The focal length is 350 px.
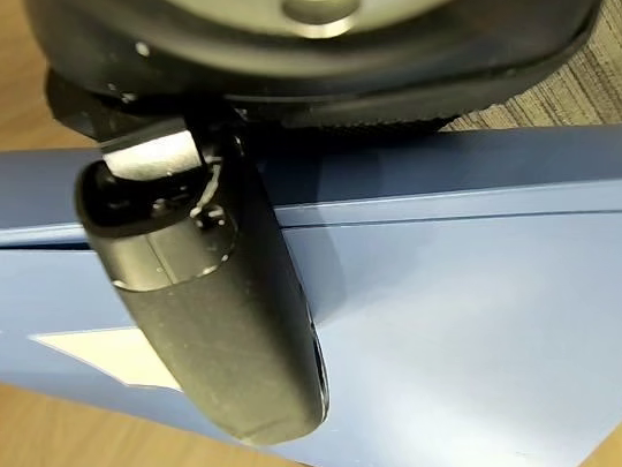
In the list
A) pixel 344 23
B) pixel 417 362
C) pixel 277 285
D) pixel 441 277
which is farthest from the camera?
pixel 417 362

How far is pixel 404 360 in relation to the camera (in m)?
0.118

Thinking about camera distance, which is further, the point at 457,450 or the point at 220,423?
the point at 457,450

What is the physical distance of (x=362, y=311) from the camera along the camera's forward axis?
104mm

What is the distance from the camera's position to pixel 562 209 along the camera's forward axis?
79 millimetres

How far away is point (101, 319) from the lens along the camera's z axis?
0.120 m

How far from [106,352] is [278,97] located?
13.2cm

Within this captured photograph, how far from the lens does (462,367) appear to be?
4.61 inches

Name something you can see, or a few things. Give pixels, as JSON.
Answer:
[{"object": "blue cover", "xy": [465, 299]}]

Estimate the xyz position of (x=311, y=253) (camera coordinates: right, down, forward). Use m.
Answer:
(0.000, 0.005, 0.088)

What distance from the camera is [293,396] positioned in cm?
7.8

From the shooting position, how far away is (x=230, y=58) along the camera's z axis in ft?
0.151

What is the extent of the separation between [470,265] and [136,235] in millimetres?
77

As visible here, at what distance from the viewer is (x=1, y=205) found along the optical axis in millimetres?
98

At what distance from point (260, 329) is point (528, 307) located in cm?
7.6

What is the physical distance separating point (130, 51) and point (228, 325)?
46mm

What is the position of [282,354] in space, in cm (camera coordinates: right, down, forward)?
(-0.6, 2.5, 7.2)

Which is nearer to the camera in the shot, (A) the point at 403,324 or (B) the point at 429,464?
(A) the point at 403,324
